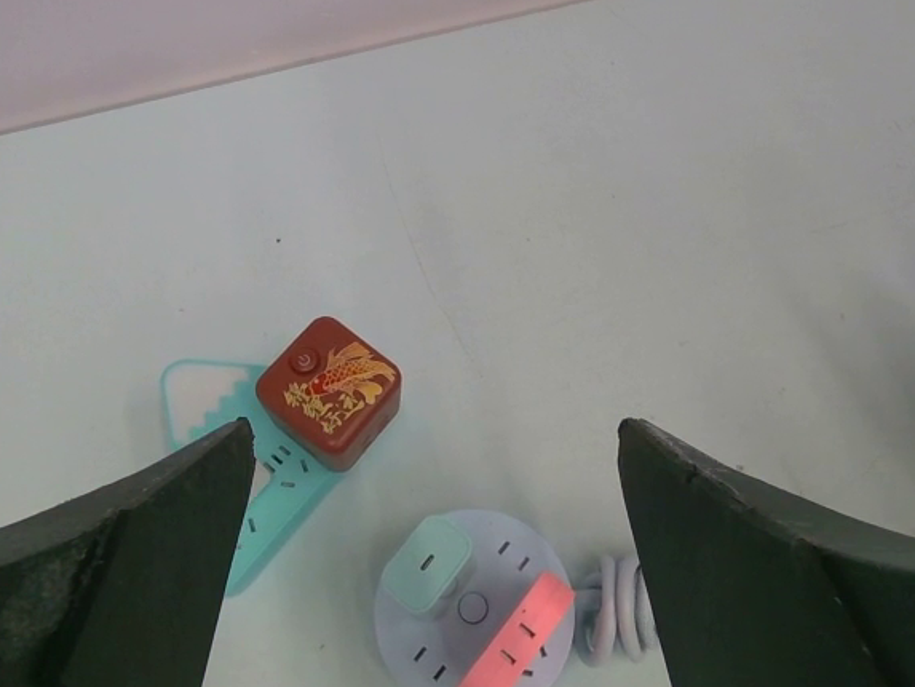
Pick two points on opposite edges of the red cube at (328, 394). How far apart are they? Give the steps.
Real size: about 5.8 cm
Edge pixels: (293, 436), (370, 346)
Size in pixels = sqrt((370 - 293)^2 + (436 - 346)^2) = 118 px
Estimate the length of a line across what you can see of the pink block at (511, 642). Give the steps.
Real size: about 1.7 cm
Edge pixels: (498, 633), (533, 658)
Size in pixels = sqrt((533 - 498)^2 + (658 - 633)^2) = 43 px
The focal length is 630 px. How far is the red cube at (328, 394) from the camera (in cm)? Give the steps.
Depth = focal length * real size / size in pixels = 630 * 5.8 / 118 = 31.0 cm
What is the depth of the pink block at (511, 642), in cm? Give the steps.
Depth = focal length * real size / size in pixels = 630 * 1.7 / 43 = 24.9 cm
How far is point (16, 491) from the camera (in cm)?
38.7
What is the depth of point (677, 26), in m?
0.559
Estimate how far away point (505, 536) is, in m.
0.324
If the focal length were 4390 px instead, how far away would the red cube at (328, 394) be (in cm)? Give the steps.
Depth = focal length * real size / size in pixels = 4390 * 5.8 / 118 = 215.8 cm
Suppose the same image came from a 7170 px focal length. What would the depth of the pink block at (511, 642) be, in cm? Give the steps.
Depth = focal length * real size / size in pixels = 7170 * 1.7 / 43 = 283.5 cm
